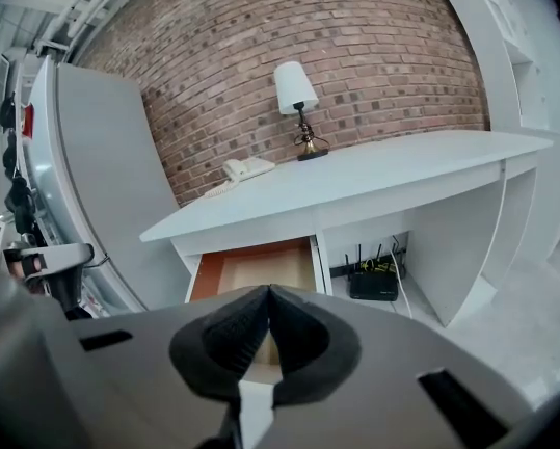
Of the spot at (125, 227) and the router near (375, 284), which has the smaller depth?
the spot at (125, 227)
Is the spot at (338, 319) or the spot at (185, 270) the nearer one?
the spot at (338, 319)
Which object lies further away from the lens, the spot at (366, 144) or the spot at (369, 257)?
the spot at (369, 257)
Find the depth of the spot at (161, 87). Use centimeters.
54.1 centimeters
